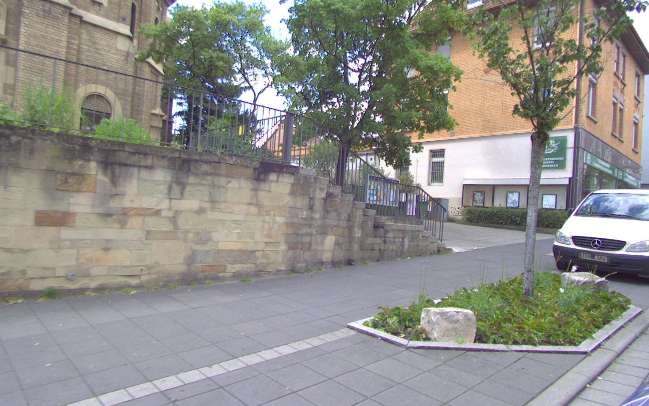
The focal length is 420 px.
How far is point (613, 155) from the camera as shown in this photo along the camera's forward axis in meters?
23.6

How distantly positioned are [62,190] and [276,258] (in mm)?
3570

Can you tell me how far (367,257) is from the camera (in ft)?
30.4

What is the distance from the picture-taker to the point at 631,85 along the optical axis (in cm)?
2650

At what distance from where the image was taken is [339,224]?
859cm

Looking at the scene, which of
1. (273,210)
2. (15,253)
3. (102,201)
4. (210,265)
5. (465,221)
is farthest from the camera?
(465,221)

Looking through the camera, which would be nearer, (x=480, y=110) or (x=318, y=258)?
(x=318, y=258)

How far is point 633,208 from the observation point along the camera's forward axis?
10559 mm

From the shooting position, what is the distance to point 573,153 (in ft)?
66.2

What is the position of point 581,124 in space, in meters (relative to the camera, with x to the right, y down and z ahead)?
(11.50, -3.38, 20.05)

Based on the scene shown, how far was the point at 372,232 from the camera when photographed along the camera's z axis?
30.8 feet

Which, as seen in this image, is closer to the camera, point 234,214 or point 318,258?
point 234,214

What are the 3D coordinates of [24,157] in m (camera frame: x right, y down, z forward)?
(-3.82, -0.56, 5.07)

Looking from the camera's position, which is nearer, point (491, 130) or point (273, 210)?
point (273, 210)

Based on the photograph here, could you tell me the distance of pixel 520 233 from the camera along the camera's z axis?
1844 centimetres

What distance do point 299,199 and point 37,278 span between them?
4.30m

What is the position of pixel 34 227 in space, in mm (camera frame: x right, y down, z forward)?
(-3736, 311, 5140)

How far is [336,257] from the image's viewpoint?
8.57 metres

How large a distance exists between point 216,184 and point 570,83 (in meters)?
5.10

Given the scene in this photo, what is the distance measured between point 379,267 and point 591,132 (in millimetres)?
17057

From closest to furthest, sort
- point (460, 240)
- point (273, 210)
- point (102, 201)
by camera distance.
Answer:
point (102, 201)
point (273, 210)
point (460, 240)

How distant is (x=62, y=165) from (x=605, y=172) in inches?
975

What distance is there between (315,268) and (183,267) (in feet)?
8.64
